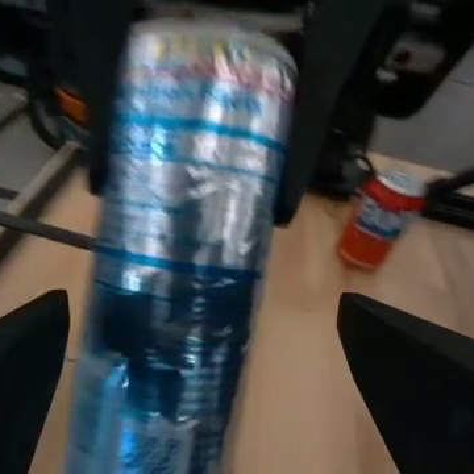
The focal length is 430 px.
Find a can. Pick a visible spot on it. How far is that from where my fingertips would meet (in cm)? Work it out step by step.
Where the fingertips would meet: pixel (216, 315), depth: about 11.0 cm
Can: pixel (389, 206), depth: about 48.3 cm
Forward = object depth - fingertip depth = 48.3 - 11.0 = 37.3 cm
Right of the fingertips: about 23.2 cm
Down from the fingertips: about -5.9 cm
Total distance = sqrt(forward^2 + right^2 + down^2) = sqrt(37.3^2 + 23.2^2 + (-5.9)^2) = 44.3 cm
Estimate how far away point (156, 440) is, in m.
0.108
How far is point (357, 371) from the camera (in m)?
0.100
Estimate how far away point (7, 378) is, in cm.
6.9
